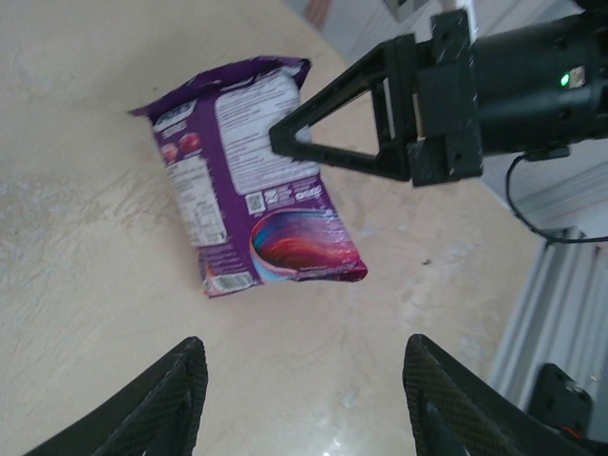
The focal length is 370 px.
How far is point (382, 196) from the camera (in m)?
0.41
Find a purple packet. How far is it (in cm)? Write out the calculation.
Location: (262, 222)
Edges: (214, 69), (273, 280)
Size in the image = √((273 − 214)² + (280 − 69)²) = 219 px
Real size ≈ 13.8 cm
Depth = focal length × real size ÷ size in the image = 370 × 13.8 ÷ 219 = 23.3 cm
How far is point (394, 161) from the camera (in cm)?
16.7
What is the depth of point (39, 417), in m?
0.25
